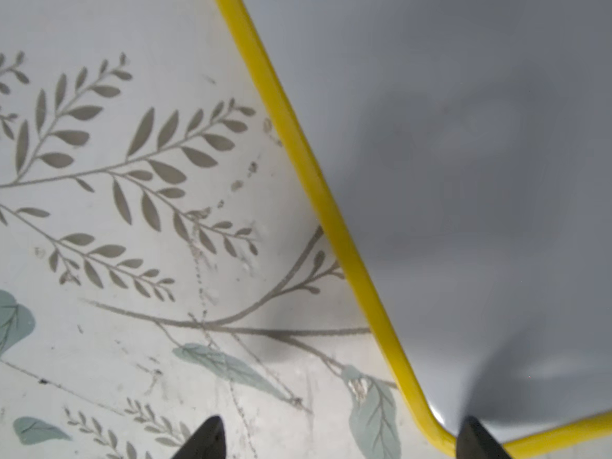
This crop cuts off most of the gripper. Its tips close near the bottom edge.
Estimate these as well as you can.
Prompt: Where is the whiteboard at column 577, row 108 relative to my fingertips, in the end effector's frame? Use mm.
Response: Right: 52 mm, up: 77 mm, forward: 20 mm.

